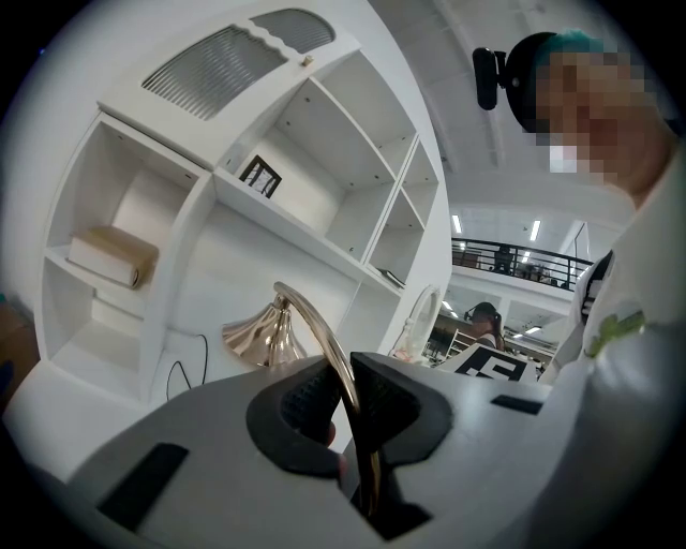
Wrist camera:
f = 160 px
From where this photo was taken, how far away is point (280, 250)?
[a] 53 centimetres
[b] 111 centimetres
[c] 233 centimetres
Answer: [a]
Work out how far point (456, 323) is from the camera's viewpoint.
[a] 530 centimetres
[b] 341 centimetres
Answer: [a]
Is point (420, 260) farther from the camera than point (447, 261), or is it the other way around?
[a] point (420, 260)
[b] point (447, 261)
Answer: [b]
From where the camera is, is point (424, 311) the more distant one compared to point (482, 255)?
[a] Yes
[b] No
Answer: [b]
Point (424, 311) is how far from point (447, 261)?
[a] 71 centimetres
[b] 314 centimetres
[c] 150 centimetres
[d] 34 centimetres
Answer: [a]
